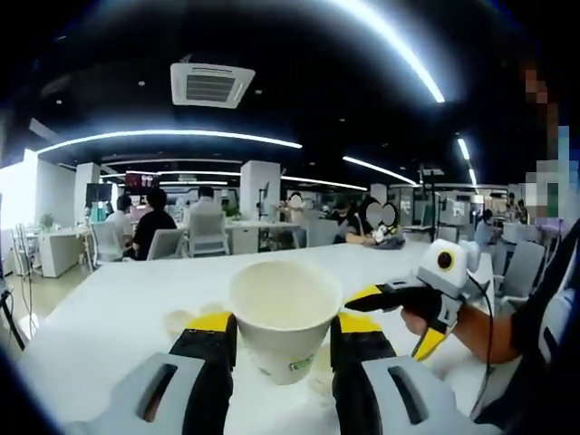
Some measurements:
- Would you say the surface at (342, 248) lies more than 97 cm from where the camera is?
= Yes
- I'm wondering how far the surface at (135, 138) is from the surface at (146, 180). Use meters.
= 2.198
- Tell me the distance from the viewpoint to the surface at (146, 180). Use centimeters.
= 234.4
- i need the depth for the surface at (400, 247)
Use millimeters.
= 1249
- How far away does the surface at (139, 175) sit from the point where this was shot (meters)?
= 2.217
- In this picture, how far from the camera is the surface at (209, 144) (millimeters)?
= 4322
